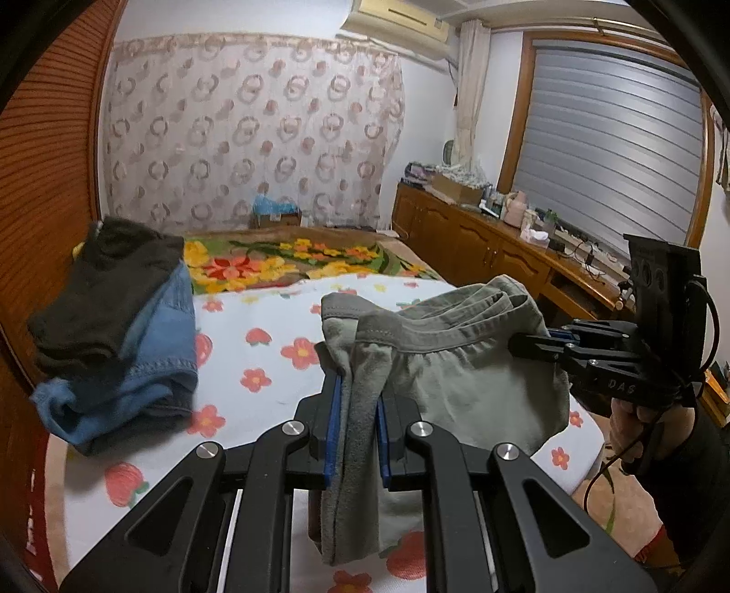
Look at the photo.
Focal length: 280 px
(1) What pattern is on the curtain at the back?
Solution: The curtain has a pattern of interlocking rings.
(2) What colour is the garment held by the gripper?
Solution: The garment held by the gripper is greyish green.
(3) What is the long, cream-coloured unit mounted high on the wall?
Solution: An air conditioner
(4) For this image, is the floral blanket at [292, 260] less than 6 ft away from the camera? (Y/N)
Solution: Y
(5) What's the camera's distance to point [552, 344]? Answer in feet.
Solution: 0.6
